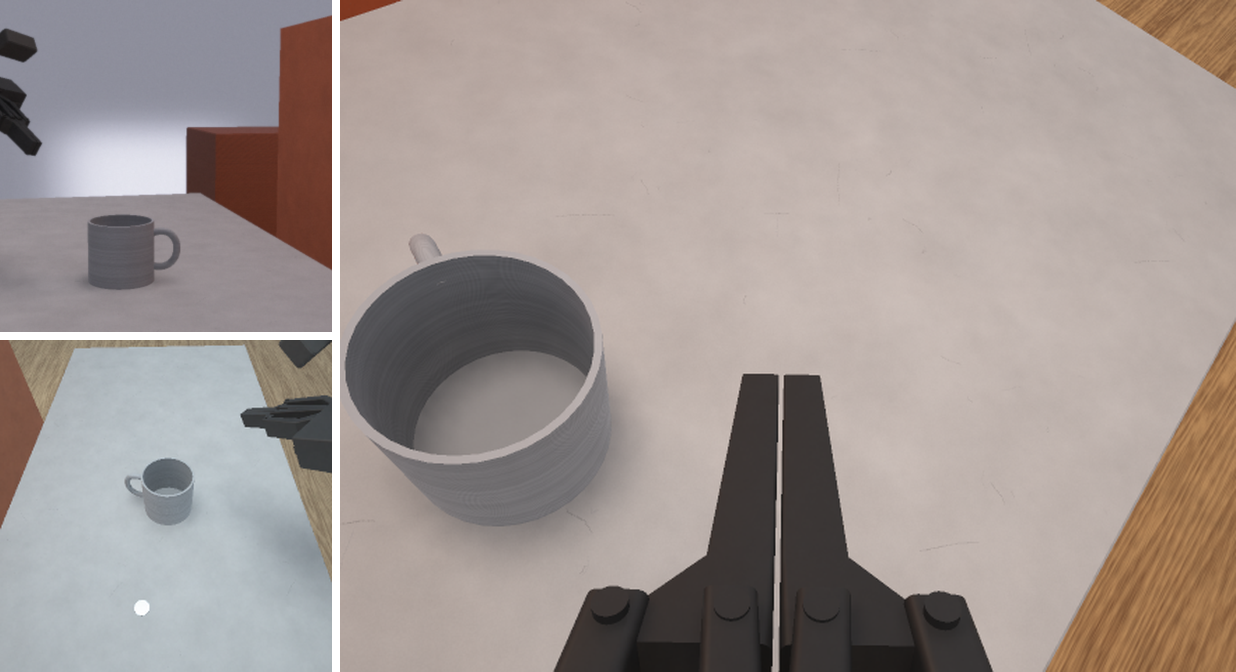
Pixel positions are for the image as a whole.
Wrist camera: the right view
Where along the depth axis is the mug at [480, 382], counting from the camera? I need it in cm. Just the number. 31.5
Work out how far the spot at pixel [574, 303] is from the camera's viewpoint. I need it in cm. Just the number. 26.9
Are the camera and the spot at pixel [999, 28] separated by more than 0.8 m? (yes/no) No
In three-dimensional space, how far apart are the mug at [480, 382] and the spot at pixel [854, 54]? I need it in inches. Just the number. 15.0
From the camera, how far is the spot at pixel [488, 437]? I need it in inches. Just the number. 11.9
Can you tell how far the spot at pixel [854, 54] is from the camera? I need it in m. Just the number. 0.516
